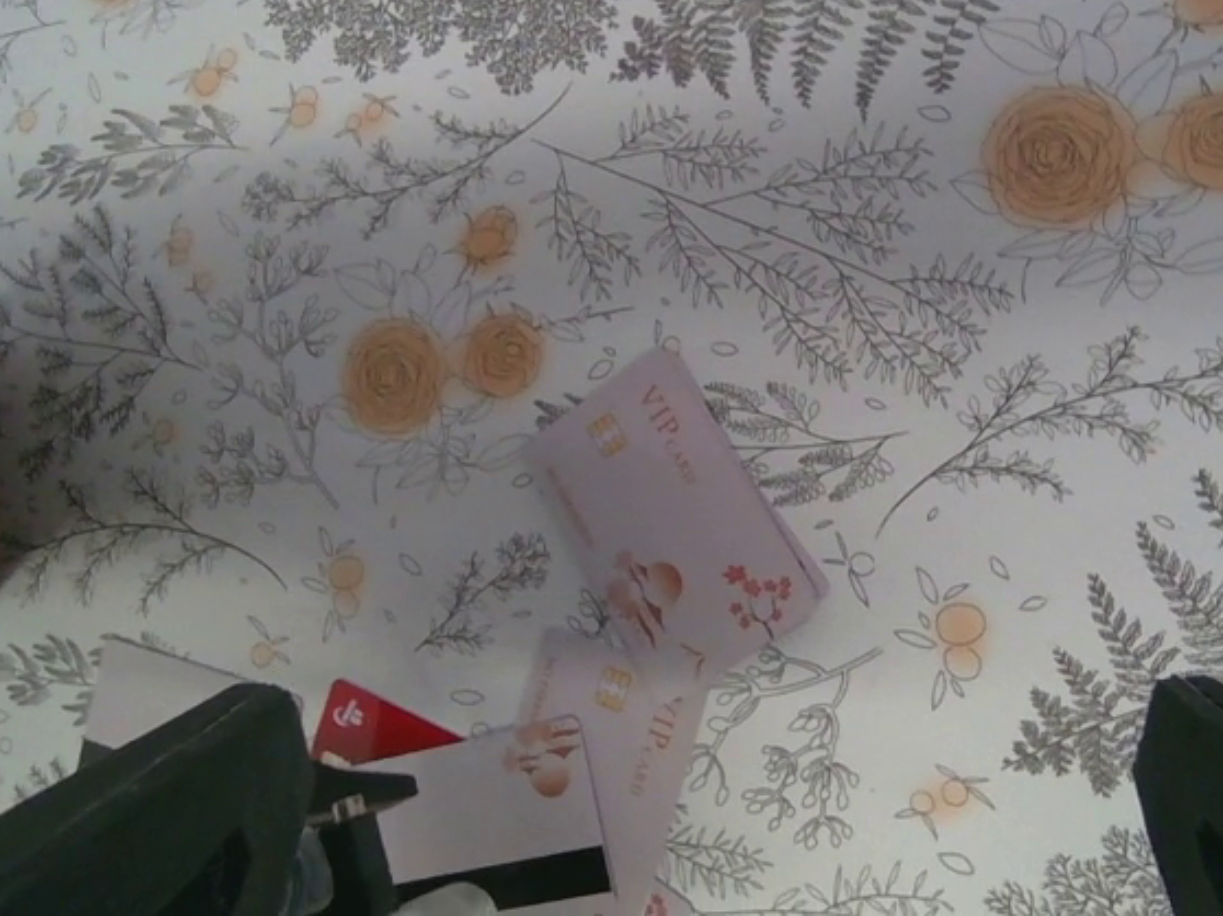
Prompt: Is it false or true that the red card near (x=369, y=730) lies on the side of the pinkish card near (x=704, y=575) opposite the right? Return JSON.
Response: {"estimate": "true"}

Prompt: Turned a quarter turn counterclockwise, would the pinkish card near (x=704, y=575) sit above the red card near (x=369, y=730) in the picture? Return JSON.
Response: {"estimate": "yes"}

